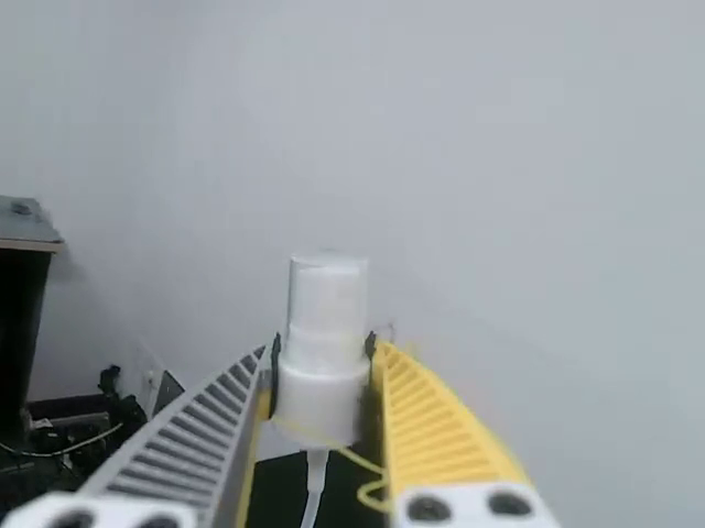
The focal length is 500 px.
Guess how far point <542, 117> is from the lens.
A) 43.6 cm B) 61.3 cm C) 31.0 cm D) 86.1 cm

A)

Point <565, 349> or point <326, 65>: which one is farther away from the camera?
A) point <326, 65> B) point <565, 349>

A)

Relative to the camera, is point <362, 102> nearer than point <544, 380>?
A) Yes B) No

B)

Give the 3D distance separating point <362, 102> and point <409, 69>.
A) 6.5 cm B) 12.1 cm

A)

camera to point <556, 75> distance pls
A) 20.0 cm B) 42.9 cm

B)

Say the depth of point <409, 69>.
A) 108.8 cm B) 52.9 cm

B)

